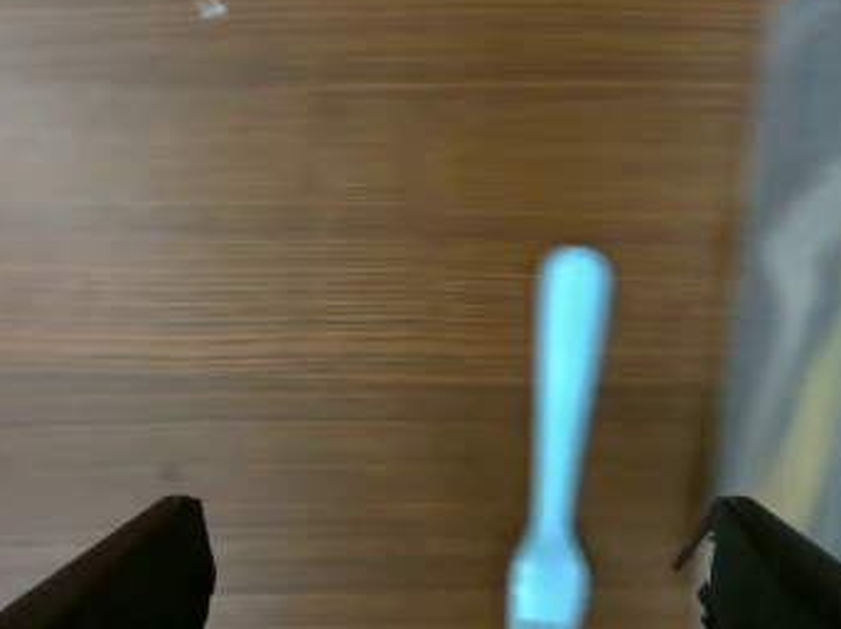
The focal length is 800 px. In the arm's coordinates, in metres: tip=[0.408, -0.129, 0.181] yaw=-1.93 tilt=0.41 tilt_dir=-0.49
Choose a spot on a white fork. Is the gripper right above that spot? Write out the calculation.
White fork: pixel (549, 571)
Going straight down, the gripper lands at: (433, 320)
Gap right in the image: about 0.041 m
Gap up in the image: about -0.090 m
Image right, in the arm's axes = (cos(yaw), sin(yaw)) = (cos(-1.93), sin(-1.93)) = (-0.352, -0.936)
Image up, in the arm's axes = (-sin(yaw), cos(yaw)) = (0.936, -0.352)
Move = gap right * image right + gap up * image up = 0.041 * (-0.352, -0.936) + (-0.090) * (0.936, -0.352) = (-0.099, -0.007) m
Target = tip + move = (0.408, -0.129) + (-0.099, -0.007) = (0.309, -0.136) m
Length of the move = sqrt((-0.099)^2 + (-0.007)^2) = 0.099 m
Lined up (within 0.02 m)? 0.099 >= 0.02, so no
